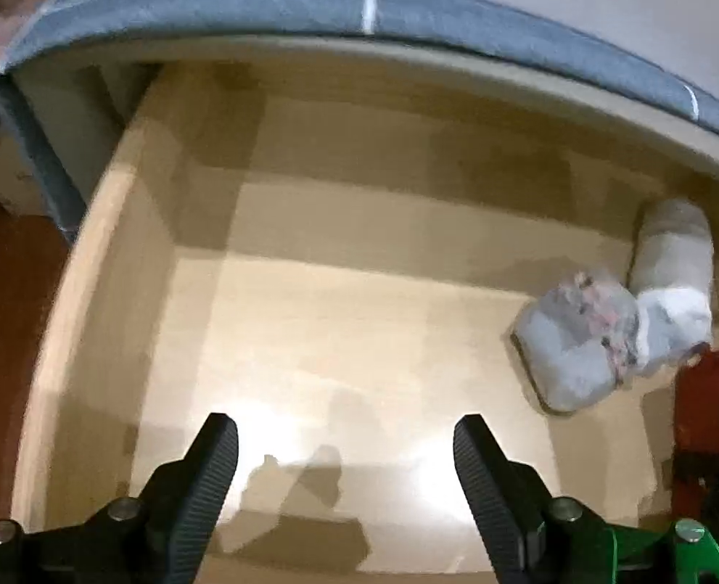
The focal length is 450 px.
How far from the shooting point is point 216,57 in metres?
0.125

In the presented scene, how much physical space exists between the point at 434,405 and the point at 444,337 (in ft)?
0.126

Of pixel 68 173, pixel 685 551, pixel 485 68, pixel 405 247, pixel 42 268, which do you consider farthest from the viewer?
pixel 42 268

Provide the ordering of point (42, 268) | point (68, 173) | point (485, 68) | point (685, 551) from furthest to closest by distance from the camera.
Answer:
point (42, 268)
point (68, 173)
point (485, 68)
point (685, 551)

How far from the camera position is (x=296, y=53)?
123 millimetres

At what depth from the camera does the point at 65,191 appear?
0.193 m

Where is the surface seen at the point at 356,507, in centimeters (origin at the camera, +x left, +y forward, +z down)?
(0.1, 20.3, 10.6)

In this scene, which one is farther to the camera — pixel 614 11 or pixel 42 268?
pixel 42 268

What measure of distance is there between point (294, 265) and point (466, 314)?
0.101 m

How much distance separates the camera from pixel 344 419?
0.722 feet

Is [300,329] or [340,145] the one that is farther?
[340,145]

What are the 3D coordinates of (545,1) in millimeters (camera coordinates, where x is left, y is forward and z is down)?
(-72, 133, -110)

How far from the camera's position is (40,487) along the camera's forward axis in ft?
0.381

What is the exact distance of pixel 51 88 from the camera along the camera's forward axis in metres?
0.135

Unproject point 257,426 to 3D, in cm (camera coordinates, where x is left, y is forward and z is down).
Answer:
(5.1, 21.2, 6.7)

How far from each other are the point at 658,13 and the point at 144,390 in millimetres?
298

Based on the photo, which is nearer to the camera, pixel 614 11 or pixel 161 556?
pixel 161 556

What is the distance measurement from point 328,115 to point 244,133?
0.061 meters

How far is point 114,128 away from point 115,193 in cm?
4.6

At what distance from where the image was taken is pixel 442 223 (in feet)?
0.895

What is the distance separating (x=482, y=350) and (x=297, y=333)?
0.338 feet

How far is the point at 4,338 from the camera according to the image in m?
0.515

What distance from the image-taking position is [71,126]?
6.40 inches
